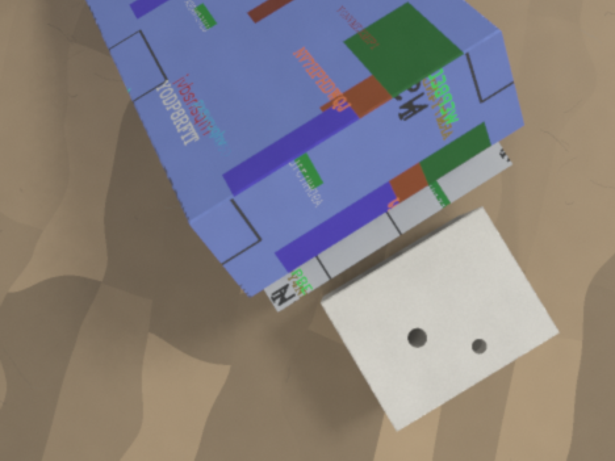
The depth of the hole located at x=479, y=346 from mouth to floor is 0.4 inches.
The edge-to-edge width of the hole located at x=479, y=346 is 0.2 inches.
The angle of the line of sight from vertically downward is 3 degrees.
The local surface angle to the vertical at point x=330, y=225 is 39 degrees.
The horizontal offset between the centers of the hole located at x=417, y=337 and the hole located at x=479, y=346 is 0.8 inches.
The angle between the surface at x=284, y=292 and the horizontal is 0 degrees.
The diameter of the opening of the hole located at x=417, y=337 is 0.3 inches.
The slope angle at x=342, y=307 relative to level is 0 degrees.
